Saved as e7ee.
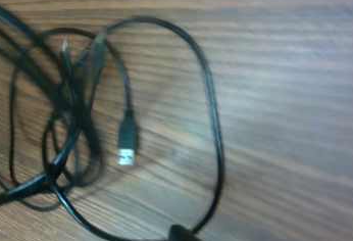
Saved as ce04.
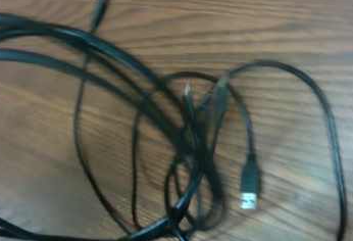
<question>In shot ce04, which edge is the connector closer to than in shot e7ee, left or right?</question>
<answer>right</answer>
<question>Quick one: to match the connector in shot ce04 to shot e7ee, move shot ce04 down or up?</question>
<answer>up</answer>
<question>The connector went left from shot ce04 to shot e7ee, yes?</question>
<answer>yes</answer>
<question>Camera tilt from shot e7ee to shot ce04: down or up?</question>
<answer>up</answer>
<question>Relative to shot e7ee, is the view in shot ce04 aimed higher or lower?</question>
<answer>higher</answer>
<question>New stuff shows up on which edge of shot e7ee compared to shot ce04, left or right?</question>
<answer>right</answer>
